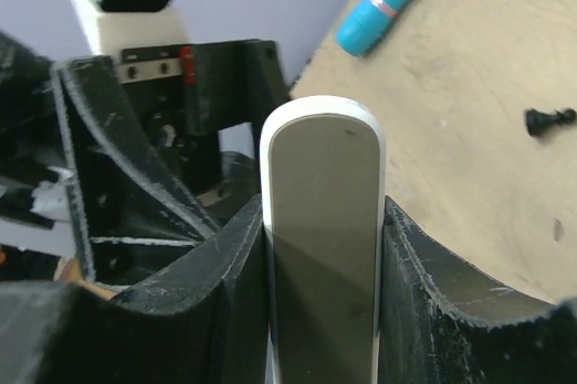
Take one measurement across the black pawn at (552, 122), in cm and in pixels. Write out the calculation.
Physical size: about 3.3 cm
Opposite edges: (525, 123), (575, 122)
Size in pixels = sqrt((575 - 525)^2 + (123 - 122)^2) = 50 px
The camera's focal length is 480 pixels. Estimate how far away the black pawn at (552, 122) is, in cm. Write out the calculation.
Distance = focal length * physical size / size in pixels = 480 * 3.3 / 50 = 31.7 cm
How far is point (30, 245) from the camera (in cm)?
92.2
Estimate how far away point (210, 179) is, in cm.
28.3
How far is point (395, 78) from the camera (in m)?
0.510
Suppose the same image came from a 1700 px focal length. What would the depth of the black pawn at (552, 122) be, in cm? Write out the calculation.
Distance = focal length * physical size / size in pixels = 1700 * 3.3 / 50 = 112.2 cm
